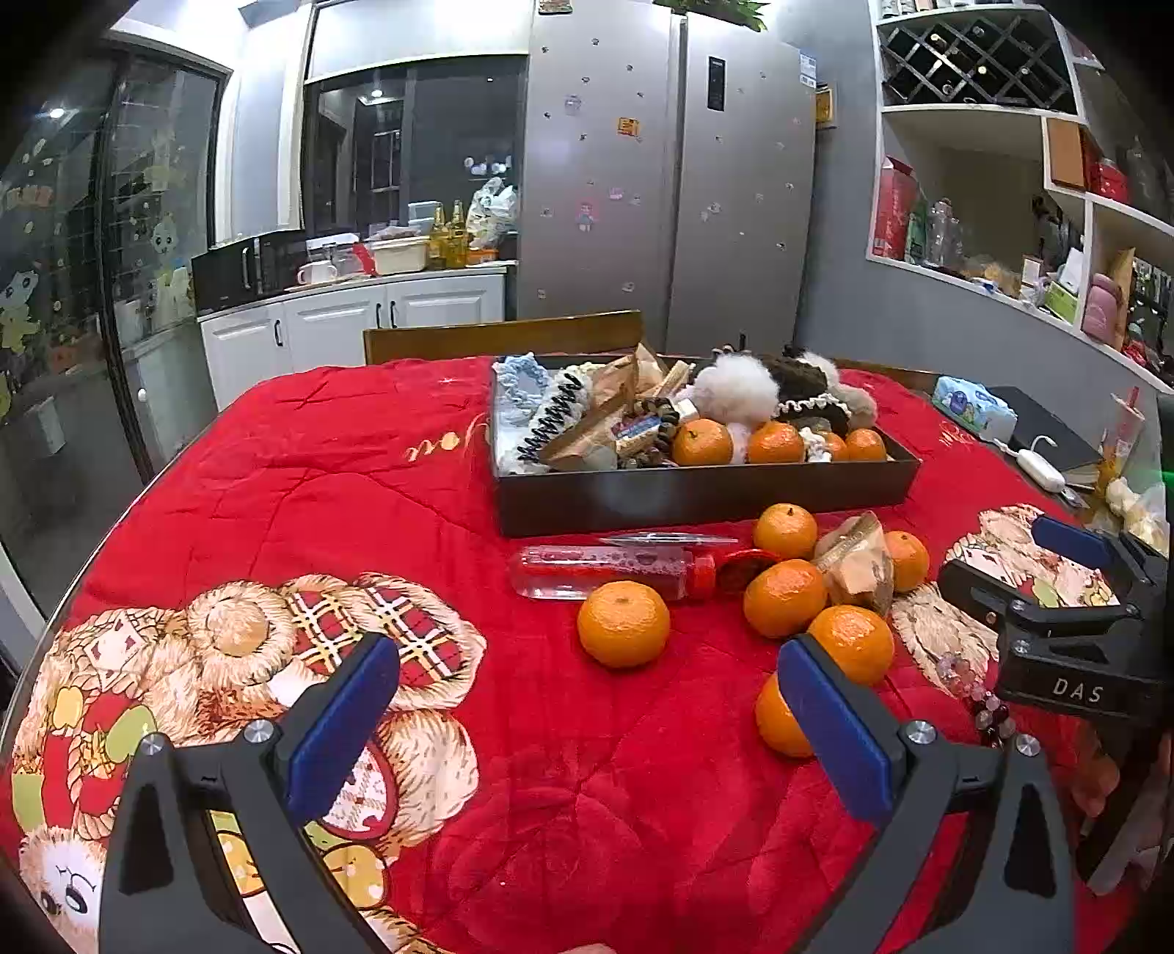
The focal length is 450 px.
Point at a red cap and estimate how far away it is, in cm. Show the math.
Position in the image: (703, 571)
Endpoints: (701, 553), (701, 598)
Span in the image = 598 − 553 = 45 px
Real span ≈ 2.0 cm
Distance from the camera = focal length × real span ÷ span in the image = 450 × 2.0 ÷ 45 = 20.0 cm
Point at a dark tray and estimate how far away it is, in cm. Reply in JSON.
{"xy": [585, 501], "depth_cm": 22.7}
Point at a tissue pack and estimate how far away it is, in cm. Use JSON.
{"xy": [960, 392], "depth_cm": 50.9}
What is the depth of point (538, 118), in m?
0.898
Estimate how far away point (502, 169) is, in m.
1.535
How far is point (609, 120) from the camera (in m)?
0.937
